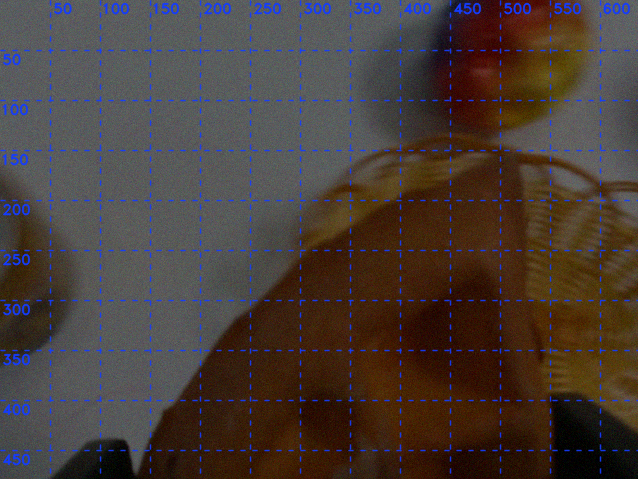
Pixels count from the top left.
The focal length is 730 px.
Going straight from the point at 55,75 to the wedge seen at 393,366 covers 27cm.
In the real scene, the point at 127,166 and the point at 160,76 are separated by 4cm, point to point.
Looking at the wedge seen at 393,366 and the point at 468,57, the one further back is the point at 468,57.
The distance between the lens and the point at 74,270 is 29cm.
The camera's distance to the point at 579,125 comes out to 33cm.
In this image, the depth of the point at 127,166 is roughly 31cm.
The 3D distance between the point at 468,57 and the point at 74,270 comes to 18cm.
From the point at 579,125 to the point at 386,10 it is 10cm.
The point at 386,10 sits 34cm from the camera.
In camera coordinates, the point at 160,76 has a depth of 32cm.
